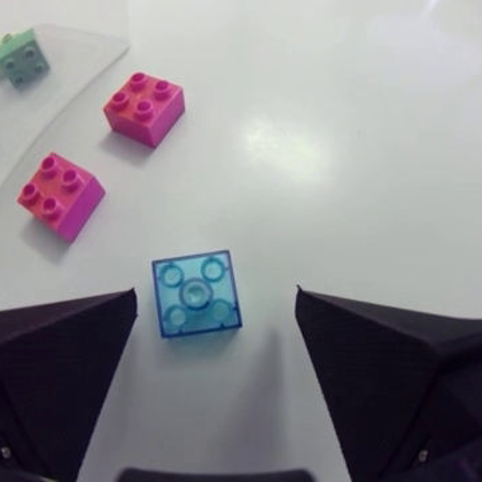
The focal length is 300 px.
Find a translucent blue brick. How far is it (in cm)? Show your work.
Location: (193, 279)
Endpoints: (157, 300), (235, 288)
Apparent span = √((235 - 157)² + (300 - 288)²) = 79 px
Physical span ≈ 3.1 cm
Depth = focal length · physical span / apparent span = 300 · 3.1 / 79 = 11.8 cm
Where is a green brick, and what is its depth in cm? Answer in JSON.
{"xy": [23, 62], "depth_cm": 16.2}
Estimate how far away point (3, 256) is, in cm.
13.7
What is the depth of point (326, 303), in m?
0.084
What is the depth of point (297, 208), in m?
0.146
